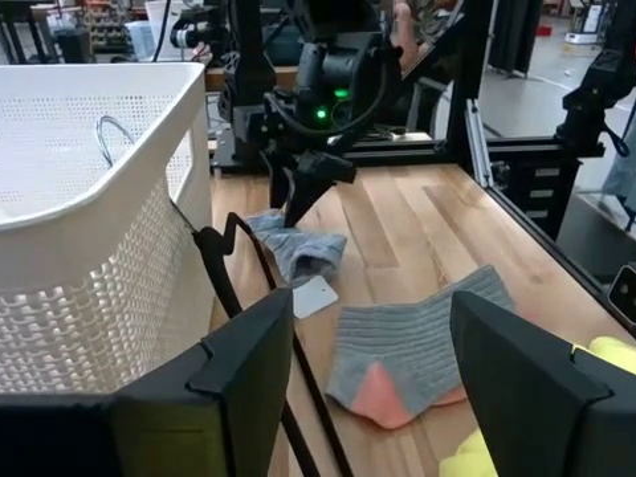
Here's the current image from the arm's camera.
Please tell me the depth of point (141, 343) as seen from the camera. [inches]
Point (141, 343) sits about 7.4 inches away.
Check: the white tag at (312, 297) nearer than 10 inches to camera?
Nope.
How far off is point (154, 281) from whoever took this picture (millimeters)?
208 millimeters.
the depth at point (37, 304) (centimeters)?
Roughly 13.9 centimeters from the viewpoint.
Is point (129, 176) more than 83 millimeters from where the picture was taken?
Yep.
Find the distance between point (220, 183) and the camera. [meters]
Its depth is about 0.707 meters.
